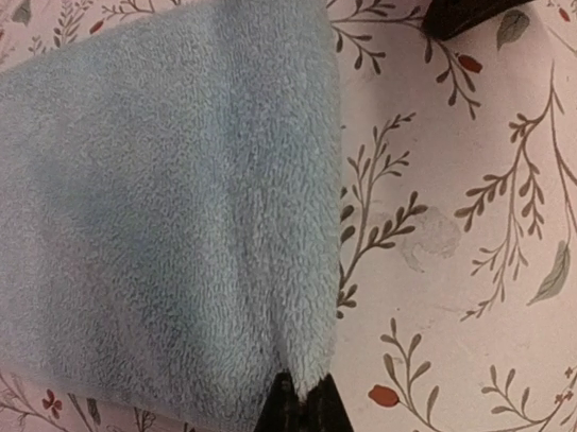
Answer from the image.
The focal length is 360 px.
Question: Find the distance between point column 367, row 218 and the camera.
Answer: Estimated at 124 millimeters.

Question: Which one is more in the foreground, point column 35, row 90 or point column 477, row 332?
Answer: point column 477, row 332

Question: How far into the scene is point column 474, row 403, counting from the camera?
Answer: Point column 474, row 403 sits about 109 millimeters away.

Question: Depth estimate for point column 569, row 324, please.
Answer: Point column 569, row 324 sits about 107 millimeters away.

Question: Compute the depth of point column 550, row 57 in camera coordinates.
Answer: Close to 121 millimeters.

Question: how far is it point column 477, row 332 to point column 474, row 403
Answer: Just about 28 millimeters.

